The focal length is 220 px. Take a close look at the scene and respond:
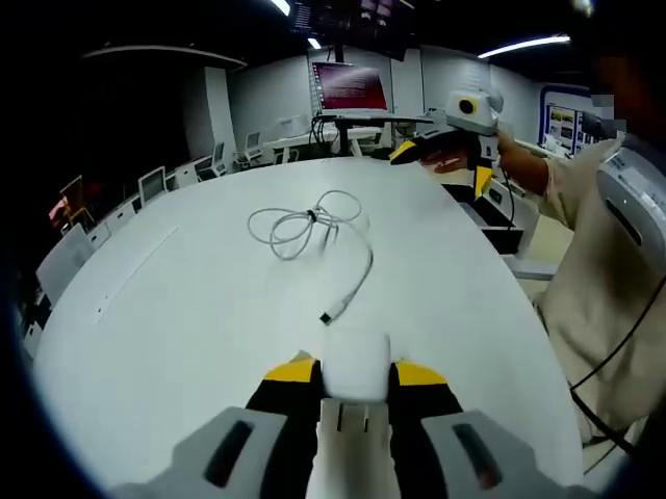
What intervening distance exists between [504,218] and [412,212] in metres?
0.388

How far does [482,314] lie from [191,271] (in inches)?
13.53

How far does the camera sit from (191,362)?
0.139 m

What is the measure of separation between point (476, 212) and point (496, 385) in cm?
69.5

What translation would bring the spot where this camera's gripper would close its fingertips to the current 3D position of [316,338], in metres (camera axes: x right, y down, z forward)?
(-0.023, 0.014, 0.038)

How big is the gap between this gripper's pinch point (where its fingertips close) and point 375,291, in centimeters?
8.1

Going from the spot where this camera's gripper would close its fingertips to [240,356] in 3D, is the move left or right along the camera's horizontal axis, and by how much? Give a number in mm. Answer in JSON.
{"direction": "left", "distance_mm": 85}

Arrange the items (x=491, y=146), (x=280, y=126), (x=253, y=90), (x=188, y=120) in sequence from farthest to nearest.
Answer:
(x=253, y=90), (x=188, y=120), (x=280, y=126), (x=491, y=146)

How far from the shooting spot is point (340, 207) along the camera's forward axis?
1.166 feet

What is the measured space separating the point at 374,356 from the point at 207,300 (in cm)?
19.6

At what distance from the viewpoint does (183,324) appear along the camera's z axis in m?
0.172

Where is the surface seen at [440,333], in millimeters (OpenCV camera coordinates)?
(72, 61, 155)

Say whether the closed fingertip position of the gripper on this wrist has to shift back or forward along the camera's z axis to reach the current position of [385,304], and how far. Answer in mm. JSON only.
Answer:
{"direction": "forward", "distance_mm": 61}

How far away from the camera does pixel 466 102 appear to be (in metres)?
0.238

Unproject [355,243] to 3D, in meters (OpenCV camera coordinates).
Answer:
(0.007, -0.015, 0.264)

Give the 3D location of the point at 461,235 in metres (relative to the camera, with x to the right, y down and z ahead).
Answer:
(0.147, -0.027, 0.262)

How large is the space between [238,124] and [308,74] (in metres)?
1.709

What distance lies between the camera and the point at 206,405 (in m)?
0.109

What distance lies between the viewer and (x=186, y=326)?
0.559 feet

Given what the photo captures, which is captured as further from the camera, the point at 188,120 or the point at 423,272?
the point at 188,120

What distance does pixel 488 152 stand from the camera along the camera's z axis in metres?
0.259

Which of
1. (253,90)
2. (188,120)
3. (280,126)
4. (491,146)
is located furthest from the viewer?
(253,90)

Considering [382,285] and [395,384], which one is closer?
[395,384]

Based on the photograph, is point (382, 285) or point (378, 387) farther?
point (382, 285)

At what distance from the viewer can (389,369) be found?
0.095 m

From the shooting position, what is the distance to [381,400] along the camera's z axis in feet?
0.269

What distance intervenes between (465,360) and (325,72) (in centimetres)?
92.0
